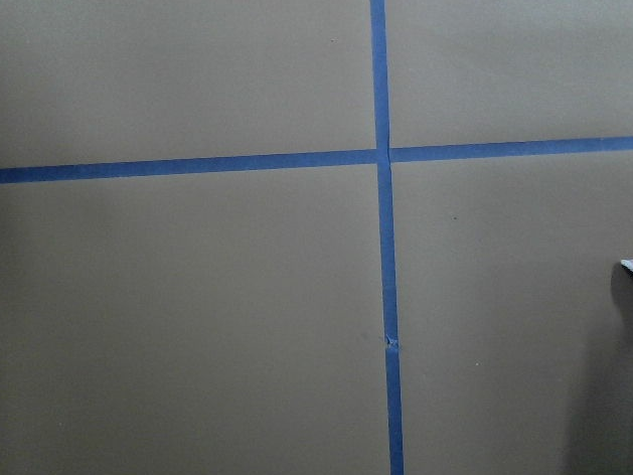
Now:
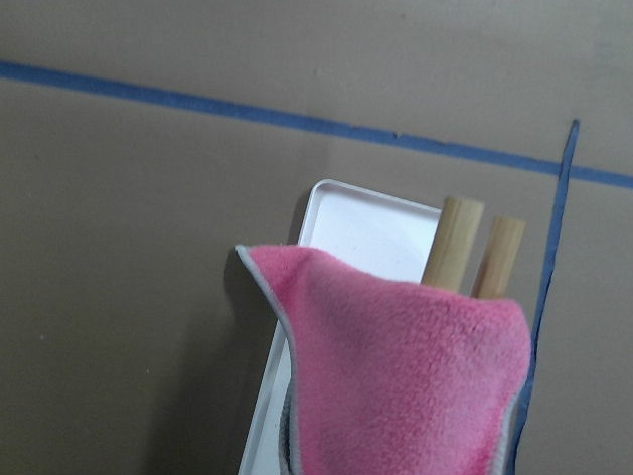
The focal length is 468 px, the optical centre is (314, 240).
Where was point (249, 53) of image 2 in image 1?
[608, 94]
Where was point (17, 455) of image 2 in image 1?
[468, 462]
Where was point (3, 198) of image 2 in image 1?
[434, 258]
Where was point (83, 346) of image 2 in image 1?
[506, 367]
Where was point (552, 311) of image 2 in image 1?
out of view
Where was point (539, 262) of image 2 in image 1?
out of view
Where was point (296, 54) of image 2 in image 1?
out of view
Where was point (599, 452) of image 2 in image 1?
out of view
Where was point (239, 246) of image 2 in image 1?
[623, 260]
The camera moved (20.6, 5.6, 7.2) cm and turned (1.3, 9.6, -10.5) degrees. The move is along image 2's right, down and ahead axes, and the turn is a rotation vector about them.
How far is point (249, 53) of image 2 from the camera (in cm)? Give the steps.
Same point in image 1: (608, 94)
Lens distortion: small
Corrected for the turn = (608, 94) rotated by (-1.3, -9.6, 10.5) degrees = (525, 162)
Parallax in x = 525 - 249 = 276 px
Pixels from centre = 525 - 314 = 211 px
Depth = (focal length × move right - pixels from centre × move ahead) / parallax = (468 × 20.6 - 211 × 7.2) / 276 = (9640.8 - 1519.2) / 276 = 8121.6 / 276 = 29.4 cm
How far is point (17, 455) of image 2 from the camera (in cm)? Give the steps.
Same point in image 1: (468, 462)
Lens distortion: small
Corrected for the turn = (468, 462) rotated by (-1.3, -9.6, 10.5) degrees = (344, 484)
Parallax in x = 344 - 17 = 327 px
Pixels from centre = 344 - 314 = 30 px
Depth = (focal length × move right - pixels from centre × move ahead) / parallax = (468 × 20.6 - 30 × 7.2) / 327 = (9640.8 - 216) / 327 = 9424.8 / 327 = 28.8 cm
